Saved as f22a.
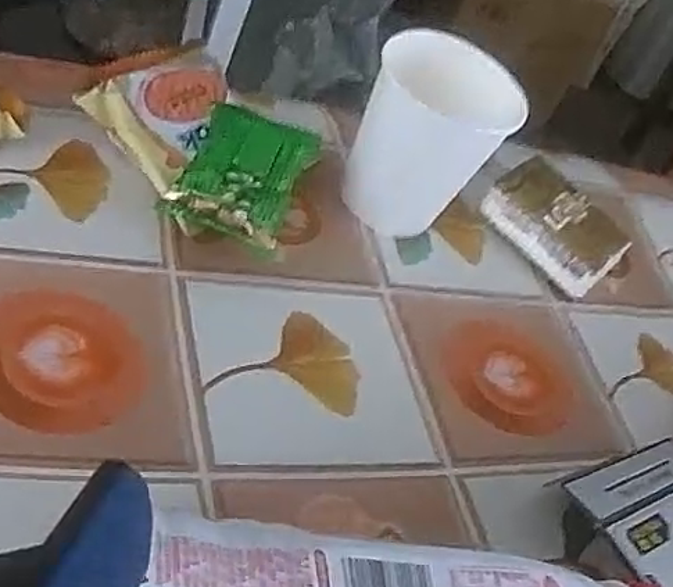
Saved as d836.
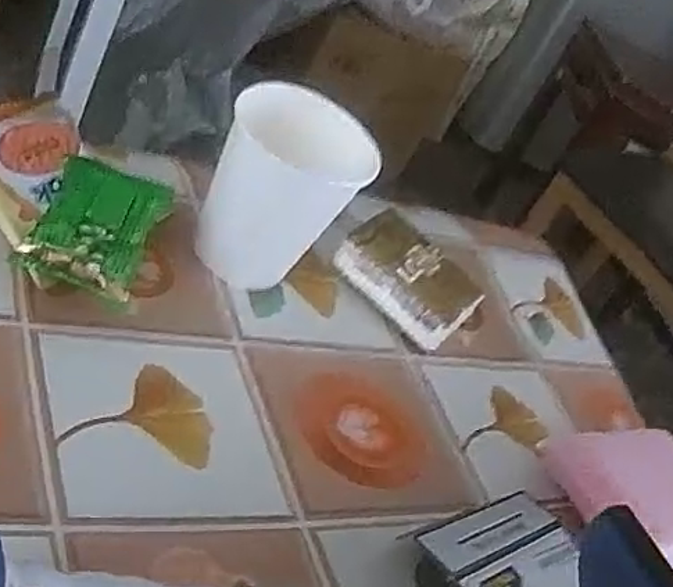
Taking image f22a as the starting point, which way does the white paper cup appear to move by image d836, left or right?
left

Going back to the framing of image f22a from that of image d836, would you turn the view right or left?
left

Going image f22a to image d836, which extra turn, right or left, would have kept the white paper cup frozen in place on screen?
left

